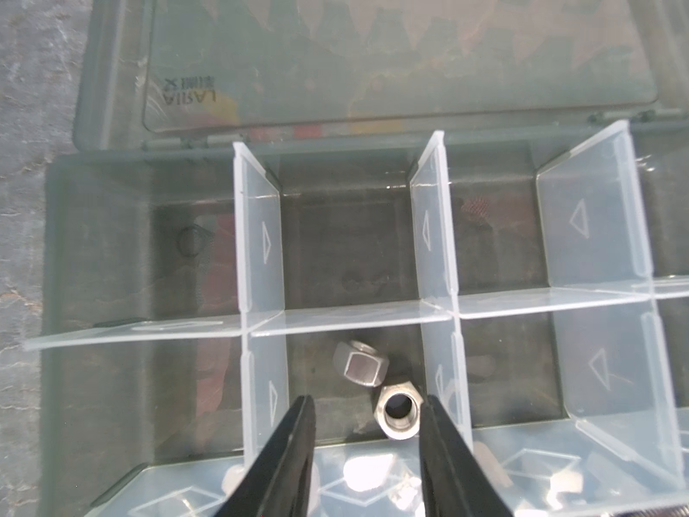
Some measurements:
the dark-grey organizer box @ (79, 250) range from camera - 12.4 cm
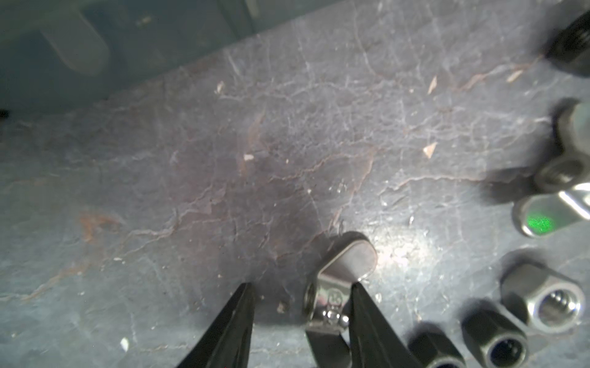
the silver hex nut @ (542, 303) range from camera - 9.2 cm
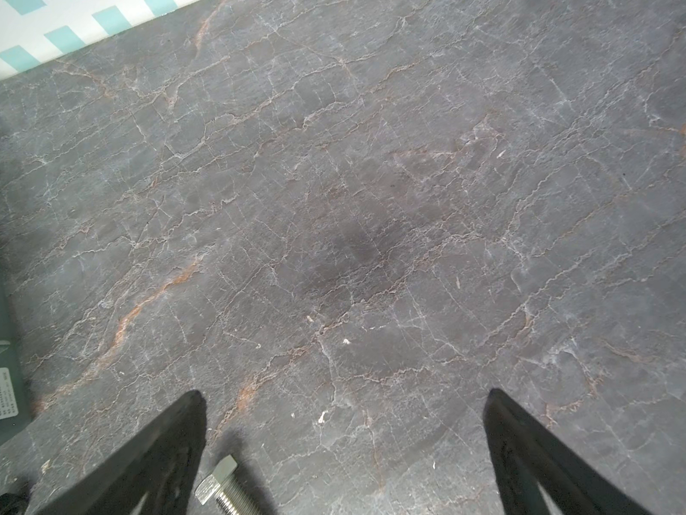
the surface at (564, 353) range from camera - 18.2 cm
